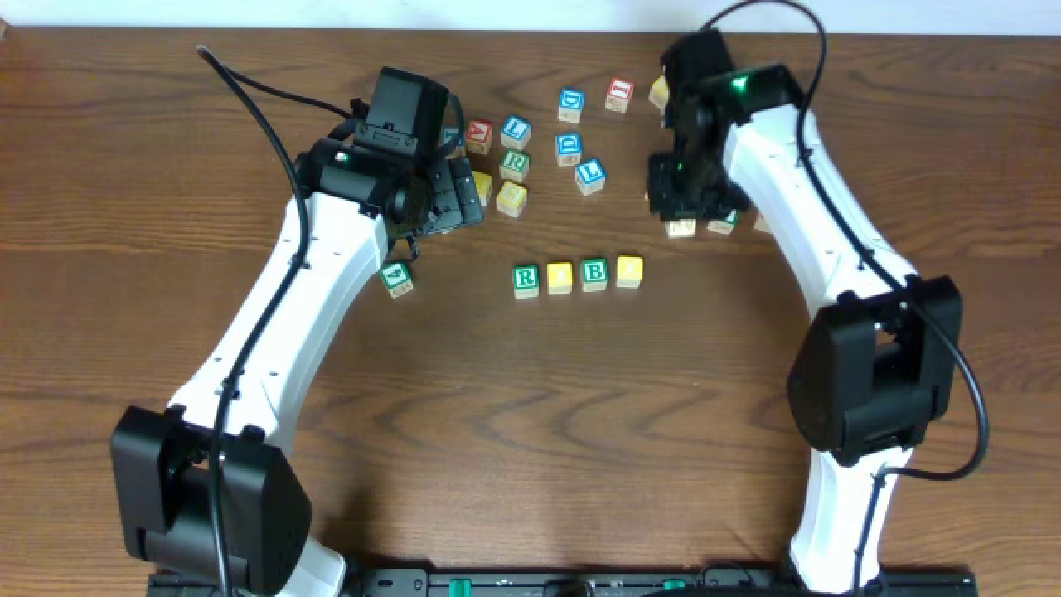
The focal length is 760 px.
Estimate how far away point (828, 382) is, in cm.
50.2
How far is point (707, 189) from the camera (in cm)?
73.6
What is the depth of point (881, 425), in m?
0.52
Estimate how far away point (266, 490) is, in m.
0.41
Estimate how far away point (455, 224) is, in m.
0.72
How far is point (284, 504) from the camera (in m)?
0.44
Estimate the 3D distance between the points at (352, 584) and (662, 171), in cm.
50.5
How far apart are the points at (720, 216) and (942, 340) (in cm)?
32.9
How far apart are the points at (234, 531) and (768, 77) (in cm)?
51.1
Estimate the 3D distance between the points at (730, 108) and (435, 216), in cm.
28.4
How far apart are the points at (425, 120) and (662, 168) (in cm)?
28.3
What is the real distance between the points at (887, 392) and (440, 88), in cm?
40.6
